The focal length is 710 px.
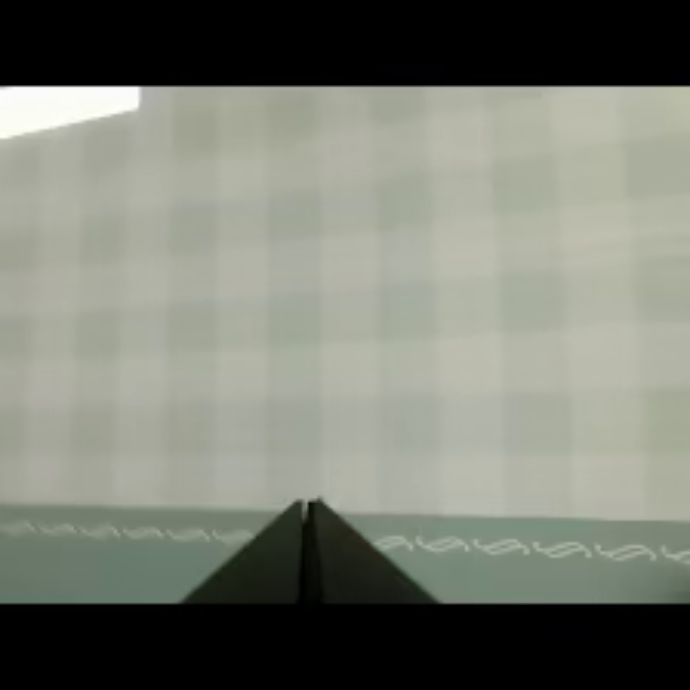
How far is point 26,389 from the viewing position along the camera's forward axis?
1.863 ft

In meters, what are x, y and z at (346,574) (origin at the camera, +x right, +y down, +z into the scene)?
(0.010, 0.039, 0.144)

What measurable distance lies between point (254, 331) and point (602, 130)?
0.26 metres

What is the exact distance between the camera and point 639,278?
0.43 metres

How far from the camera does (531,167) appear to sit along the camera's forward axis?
18.13 inches

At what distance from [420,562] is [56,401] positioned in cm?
30.6

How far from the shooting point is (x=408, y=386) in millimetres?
469

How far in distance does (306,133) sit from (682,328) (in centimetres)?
28.6

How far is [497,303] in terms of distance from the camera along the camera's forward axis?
1.486 ft

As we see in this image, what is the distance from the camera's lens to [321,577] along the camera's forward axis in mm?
156

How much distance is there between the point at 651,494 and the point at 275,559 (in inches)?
13.42

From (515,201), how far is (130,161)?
302 millimetres

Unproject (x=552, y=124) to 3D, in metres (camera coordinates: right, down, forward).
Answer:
(0.163, -0.167, 0.456)

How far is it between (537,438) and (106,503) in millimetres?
314

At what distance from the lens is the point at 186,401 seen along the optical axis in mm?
520

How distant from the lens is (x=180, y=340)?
1.734ft

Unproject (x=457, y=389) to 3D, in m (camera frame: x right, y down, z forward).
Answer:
(0.102, 0.004, 0.456)

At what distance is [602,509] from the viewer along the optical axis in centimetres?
42.4
